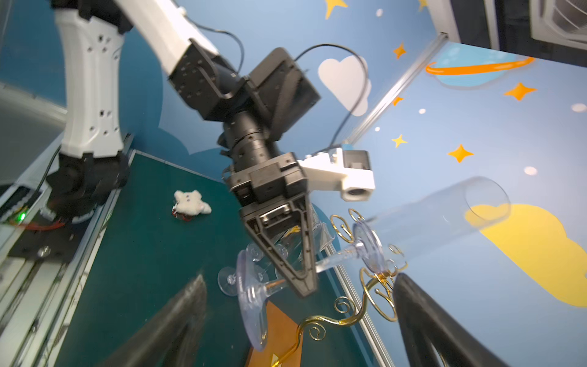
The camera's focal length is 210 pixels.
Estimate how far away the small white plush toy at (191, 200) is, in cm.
54.6
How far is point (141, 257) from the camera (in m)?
0.422
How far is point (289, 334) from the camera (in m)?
0.491
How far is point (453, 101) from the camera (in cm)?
72.2
